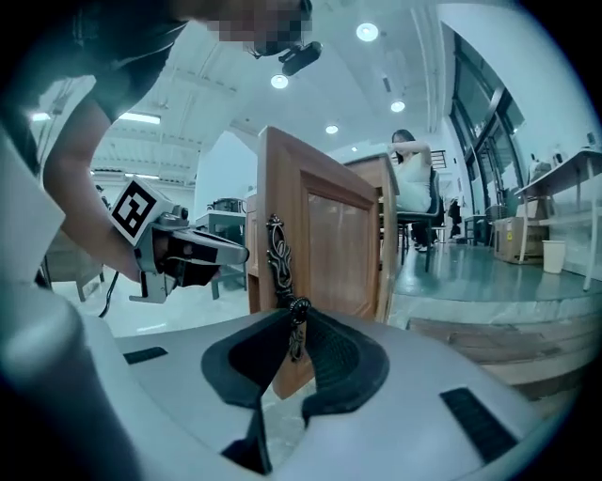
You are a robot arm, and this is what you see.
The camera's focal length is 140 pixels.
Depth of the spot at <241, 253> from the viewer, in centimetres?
~19.9 cm
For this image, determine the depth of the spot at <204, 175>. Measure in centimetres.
~279.1 cm
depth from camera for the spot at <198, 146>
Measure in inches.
~102.4 in
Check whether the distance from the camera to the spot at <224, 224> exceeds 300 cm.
no
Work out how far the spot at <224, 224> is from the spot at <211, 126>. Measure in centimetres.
~246.7 cm
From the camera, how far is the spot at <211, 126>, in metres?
~2.071 m
